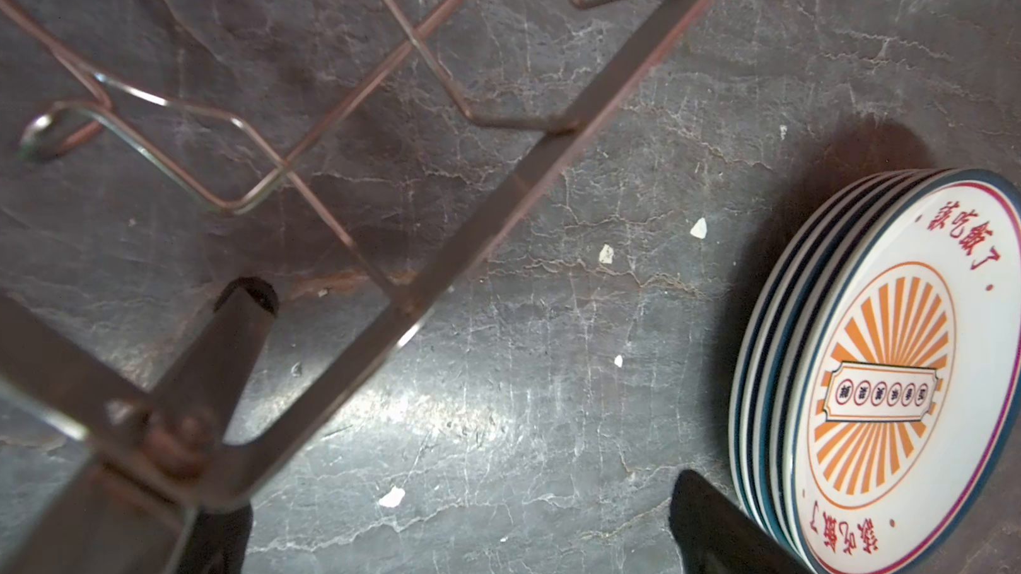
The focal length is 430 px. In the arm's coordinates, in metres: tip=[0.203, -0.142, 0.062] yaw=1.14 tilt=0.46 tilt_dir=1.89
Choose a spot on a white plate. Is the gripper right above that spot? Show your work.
White plate: at (880, 508)
Where the gripper would land: (401, 388)
Offset right in the picture ≈ 0.231 m
Offset up in the picture ≈ -0.083 m
Picture right, in the arm's axes = (cos(yaw), sin(yaw)) = (cos(1.14), sin(1.14)) = (0.418, 0.909)
Picture up, in the arm's axes = (-sin(yaw), cos(yaw)) = (-0.909, 0.418)
Move = offset right × picture right + offset up × picture up = 0.231 × (0.418, 0.909) + (-0.083) × (-0.909, 0.418) = (0.172, 0.175) m
New position = tip + move = (0.203, -0.142) + (0.172, 0.175) = (0.375, 0.033) m
Distance to move = √(0.172² + 0.175²) = 0.245 m
Lined up (within 0.02 m)? 0.245 ≥ 0.02, so no
